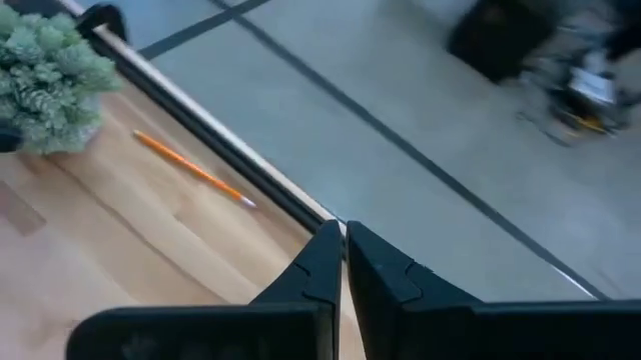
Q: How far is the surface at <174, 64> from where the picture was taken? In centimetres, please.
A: 157.7 cm
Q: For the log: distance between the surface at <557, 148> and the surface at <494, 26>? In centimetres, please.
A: 91.5 cm
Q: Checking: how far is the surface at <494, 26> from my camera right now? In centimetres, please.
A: 211.7 cm
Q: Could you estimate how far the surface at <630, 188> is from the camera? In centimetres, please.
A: 218.4 cm
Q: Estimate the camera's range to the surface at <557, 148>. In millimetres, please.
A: 2165 mm
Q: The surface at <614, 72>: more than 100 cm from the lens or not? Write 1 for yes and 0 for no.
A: 1
